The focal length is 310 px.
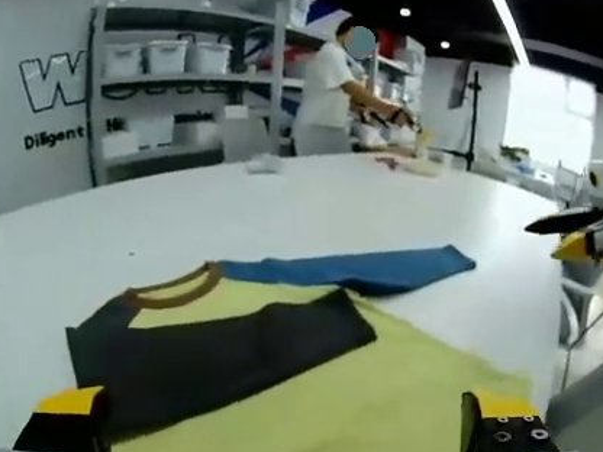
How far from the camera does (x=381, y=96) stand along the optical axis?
3.750m

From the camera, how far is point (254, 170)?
1073mm

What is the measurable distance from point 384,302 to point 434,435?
0.203 meters

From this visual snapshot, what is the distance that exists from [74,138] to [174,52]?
105.6 centimetres

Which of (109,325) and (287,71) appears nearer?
(109,325)

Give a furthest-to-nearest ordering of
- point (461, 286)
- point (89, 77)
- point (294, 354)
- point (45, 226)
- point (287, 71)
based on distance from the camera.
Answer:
point (287, 71), point (89, 77), point (45, 226), point (461, 286), point (294, 354)

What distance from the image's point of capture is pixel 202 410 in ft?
0.681

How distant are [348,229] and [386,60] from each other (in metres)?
3.834

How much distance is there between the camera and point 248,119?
2.377 m

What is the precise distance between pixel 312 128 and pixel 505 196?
3.491 feet

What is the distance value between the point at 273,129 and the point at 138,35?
1.520 metres

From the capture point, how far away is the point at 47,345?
23.7cm

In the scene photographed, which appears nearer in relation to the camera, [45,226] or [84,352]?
[84,352]

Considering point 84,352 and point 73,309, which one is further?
point 73,309

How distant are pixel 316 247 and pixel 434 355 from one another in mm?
282

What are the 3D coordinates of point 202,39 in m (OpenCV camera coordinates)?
(-0.922, -1.825, 2.471)

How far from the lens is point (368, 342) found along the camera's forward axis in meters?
0.307

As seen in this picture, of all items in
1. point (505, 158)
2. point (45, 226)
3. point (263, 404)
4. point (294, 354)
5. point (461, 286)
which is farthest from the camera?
point (505, 158)

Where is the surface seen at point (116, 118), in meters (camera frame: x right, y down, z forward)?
(-1.521, -0.947, 2.133)

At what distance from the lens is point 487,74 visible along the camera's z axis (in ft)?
14.804

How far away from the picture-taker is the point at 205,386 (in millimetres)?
231

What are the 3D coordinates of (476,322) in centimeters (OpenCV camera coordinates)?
(23.2, 12.0, 34.4)

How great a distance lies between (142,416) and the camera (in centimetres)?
18.5
